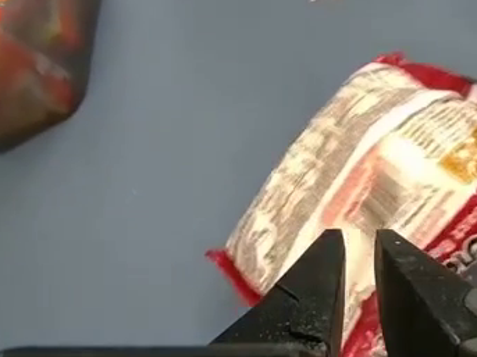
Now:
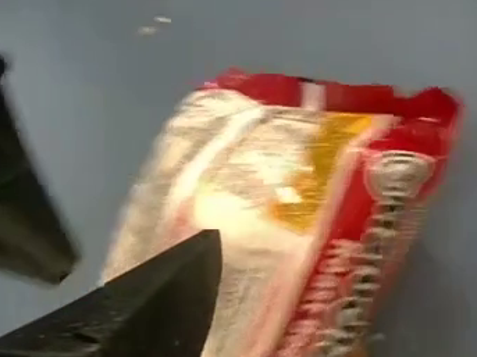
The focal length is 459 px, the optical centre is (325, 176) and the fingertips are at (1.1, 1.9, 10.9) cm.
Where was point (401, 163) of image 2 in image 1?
out of view
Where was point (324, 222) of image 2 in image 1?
out of view
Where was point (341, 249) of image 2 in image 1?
out of view
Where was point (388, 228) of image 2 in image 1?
out of view
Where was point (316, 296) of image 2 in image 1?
[462, 227]
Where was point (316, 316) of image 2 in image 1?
[456, 241]
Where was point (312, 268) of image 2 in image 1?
[469, 211]
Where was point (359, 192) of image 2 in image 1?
out of view
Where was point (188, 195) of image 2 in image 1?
[381, 136]
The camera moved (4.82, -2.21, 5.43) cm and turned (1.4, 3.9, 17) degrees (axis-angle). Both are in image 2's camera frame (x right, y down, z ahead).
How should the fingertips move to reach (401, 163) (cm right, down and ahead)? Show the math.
In image 1: out of view, so can't triangulate
Estimated depth ≈ 11.3 cm
Right of the camera = (x - centre x) × depth / focal length = (401 - 325) × 11.3 / 459 = 1.9 cm
Down from the camera = (y - centre y) × depth / focal length = (163 - 176) × 11.3 / 459 = -0.3 cm
From the fingertips = (right, down, depth) - fingertips = (1.9, -0.3, 11.3) - (1.1, 1.9, 10.9) = (0.8, -2.2, 0.4) cm
Between the fingers? no
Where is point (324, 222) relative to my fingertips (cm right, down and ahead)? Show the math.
In image 1: out of view, so can't triangulate
Estimated depth ≈ 11.7 cm
Right of the camera = (x - centre x) × depth / focal length = (324 - 325) × 11.7 / 459 = 0.0 cm
Down from the camera = (y - centre y) × depth / focal length = (222 - 176) × 11.7 / 459 = 1.2 cm
From the fingertips = (right, down, depth) - fingertips = (0.0, 1.2, 11.7) - (1.1, 1.9, 10.9) = (-1.1, -0.7, 0.8) cm
Between the fingers? maybe
